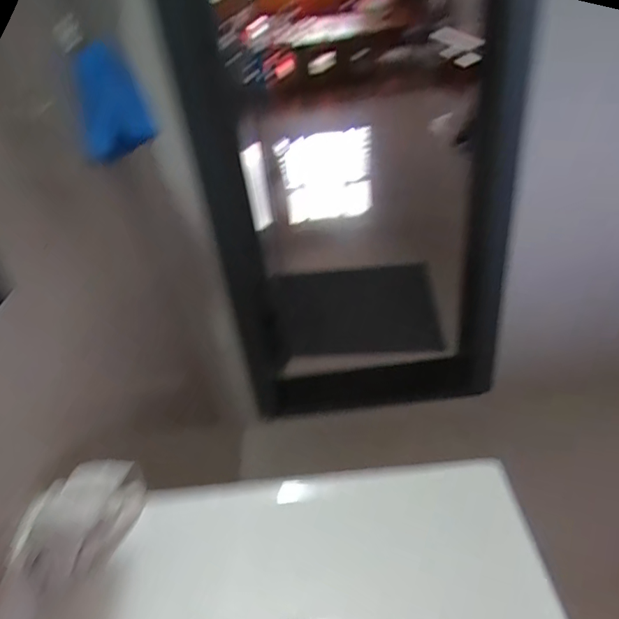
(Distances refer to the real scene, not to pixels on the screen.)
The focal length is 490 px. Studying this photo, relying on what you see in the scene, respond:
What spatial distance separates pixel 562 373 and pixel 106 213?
1478 millimetres

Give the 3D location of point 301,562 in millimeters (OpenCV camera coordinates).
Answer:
(-7, 232, 451)

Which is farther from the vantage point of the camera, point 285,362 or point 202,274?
point 285,362

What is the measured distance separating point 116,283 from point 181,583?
1.14 metres

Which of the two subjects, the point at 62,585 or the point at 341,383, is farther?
the point at 341,383

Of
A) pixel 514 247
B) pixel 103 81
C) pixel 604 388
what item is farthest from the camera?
pixel 604 388

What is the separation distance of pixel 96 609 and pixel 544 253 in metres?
1.22

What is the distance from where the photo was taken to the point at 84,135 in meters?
0.77

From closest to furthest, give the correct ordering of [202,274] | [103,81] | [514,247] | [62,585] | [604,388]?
[62,585], [103,81], [514,247], [202,274], [604,388]

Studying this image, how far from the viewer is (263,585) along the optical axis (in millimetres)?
443

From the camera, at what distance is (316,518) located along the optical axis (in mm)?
465

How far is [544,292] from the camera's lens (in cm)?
141.2

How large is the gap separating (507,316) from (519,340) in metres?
0.13

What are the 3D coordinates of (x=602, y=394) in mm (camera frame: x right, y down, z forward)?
(935, 271, 1567)

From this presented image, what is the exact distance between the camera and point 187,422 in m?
1.65

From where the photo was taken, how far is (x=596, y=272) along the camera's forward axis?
128.7 cm

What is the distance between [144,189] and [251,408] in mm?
750

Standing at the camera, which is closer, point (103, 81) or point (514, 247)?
point (103, 81)

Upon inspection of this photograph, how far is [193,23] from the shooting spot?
1009 mm

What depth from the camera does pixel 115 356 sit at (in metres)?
1.57

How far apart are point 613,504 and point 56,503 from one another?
172.9 cm

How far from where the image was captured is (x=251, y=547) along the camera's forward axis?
0.46 m

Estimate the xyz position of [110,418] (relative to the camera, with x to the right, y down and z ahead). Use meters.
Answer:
(-0.664, 0.361, 1.633)
